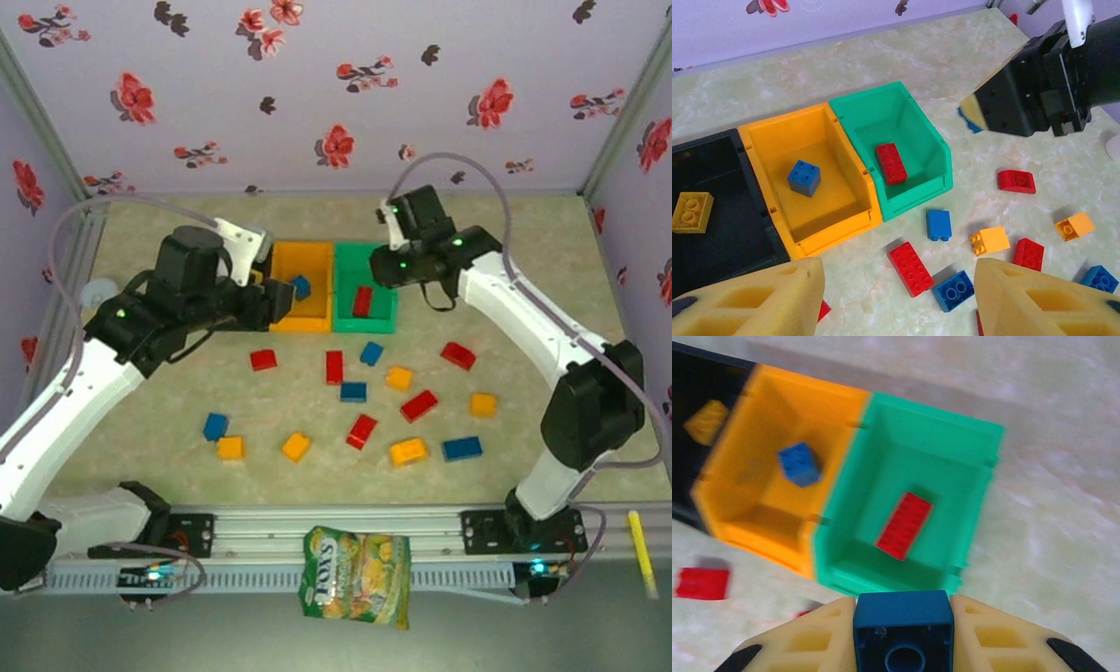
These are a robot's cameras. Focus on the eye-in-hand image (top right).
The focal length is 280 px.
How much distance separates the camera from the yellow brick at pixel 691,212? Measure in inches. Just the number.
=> 13.1
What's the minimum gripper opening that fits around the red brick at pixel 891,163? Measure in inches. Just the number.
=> 1.3
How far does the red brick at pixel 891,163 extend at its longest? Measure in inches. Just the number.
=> 2.6
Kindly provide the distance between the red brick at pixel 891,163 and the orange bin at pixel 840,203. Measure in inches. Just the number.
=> 3.8
